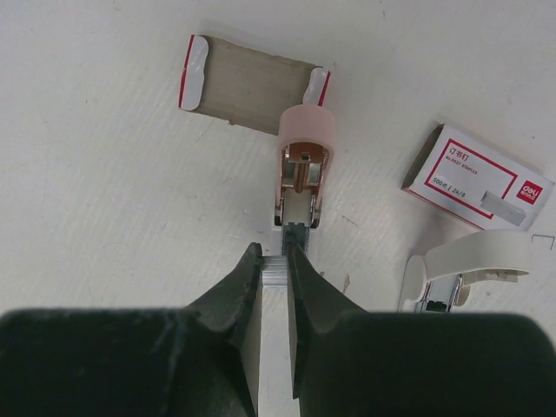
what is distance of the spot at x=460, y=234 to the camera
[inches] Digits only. 7.7
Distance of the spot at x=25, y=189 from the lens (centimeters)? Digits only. 19.9
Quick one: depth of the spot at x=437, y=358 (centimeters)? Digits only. 3.1
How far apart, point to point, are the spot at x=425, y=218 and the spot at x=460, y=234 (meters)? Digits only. 0.024
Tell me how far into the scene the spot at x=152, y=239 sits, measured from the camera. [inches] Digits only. 7.9
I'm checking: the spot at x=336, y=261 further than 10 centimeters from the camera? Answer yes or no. Yes.
